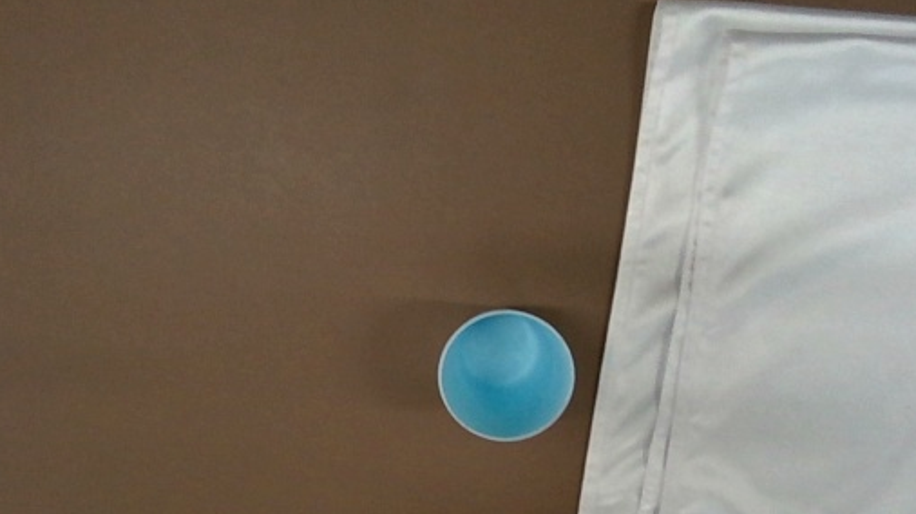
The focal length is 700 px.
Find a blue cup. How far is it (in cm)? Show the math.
Location: (505, 364)
Endpoints: (438, 375), (572, 375)
Apparent span = 572 - 438 = 134 px
Actual span ~ 8.4 cm
Distance = focal length * actual span / apparent span = 700 * 8.4 / 134 = 43.9 cm
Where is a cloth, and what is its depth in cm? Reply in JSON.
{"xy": [806, 467], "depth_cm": 48.9}
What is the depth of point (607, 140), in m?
0.447
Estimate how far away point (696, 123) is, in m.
0.443
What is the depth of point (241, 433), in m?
0.491
